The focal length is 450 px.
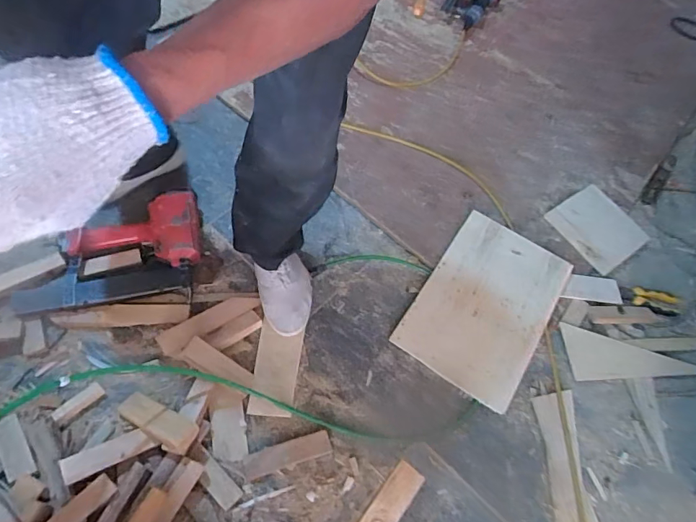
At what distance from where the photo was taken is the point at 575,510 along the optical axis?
2.505ft

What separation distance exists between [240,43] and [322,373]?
64.4 centimetres

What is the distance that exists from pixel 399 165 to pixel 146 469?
0.819 metres

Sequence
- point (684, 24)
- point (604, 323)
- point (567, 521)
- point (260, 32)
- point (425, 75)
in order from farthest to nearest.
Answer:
point (684, 24) → point (425, 75) → point (604, 323) → point (567, 521) → point (260, 32)

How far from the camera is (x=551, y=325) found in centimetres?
89.8

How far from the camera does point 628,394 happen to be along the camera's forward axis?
2.875 ft

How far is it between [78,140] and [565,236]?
99.6cm

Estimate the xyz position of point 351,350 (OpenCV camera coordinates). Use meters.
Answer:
(0.007, 0.172, 0.867)

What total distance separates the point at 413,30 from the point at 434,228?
688 millimetres

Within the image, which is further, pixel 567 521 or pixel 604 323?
pixel 604 323

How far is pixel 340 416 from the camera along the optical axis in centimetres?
80.0

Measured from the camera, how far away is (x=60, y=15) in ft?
1.757

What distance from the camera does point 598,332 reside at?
0.916 m

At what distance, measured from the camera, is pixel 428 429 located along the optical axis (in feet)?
2.692

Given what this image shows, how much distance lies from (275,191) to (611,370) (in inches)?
30.24

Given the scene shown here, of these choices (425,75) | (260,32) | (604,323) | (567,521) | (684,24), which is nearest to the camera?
(260,32)

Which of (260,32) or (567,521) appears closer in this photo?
(260,32)

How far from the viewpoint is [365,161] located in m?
1.084

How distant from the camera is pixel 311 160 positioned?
0.525 metres

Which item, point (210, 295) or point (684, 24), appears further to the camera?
point (684, 24)

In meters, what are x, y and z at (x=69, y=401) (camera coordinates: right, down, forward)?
(-0.454, 0.230, 0.733)

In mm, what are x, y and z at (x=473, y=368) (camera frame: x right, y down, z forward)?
(241, 206, 862)

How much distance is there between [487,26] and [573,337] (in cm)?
97.7
